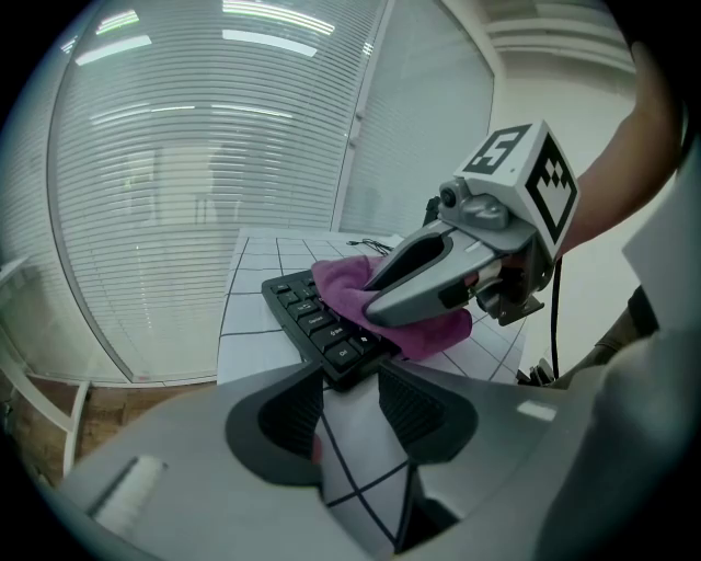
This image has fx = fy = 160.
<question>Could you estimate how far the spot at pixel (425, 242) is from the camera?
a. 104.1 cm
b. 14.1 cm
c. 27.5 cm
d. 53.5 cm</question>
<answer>b. 14.1 cm</answer>
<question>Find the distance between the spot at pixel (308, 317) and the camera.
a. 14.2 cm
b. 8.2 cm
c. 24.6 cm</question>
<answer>a. 14.2 cm</answer>
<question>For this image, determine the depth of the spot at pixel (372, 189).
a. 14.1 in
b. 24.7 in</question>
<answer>b. 24.7 in</answer>
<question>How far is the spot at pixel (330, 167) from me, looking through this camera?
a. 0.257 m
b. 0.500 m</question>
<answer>b. 0.500 m</answer>
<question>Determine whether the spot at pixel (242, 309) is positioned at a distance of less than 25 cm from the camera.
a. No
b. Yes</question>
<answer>b. Yes</answer>
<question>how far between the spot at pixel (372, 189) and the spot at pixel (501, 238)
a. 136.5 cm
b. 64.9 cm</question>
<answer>b. 64.9 cm</answer>
